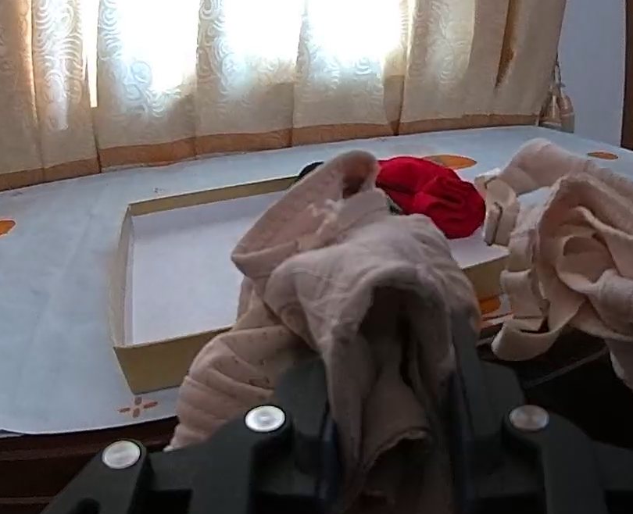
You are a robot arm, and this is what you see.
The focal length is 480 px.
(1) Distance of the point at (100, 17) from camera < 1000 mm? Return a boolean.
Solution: true
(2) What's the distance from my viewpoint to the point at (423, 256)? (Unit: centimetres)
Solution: 10.3 cm
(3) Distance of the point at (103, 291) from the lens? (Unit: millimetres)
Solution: 339 mm
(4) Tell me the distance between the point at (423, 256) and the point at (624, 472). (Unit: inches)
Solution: 2.4 in
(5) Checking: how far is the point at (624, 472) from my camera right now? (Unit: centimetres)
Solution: 5.9 cm
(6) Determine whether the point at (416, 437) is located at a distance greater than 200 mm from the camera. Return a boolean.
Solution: false
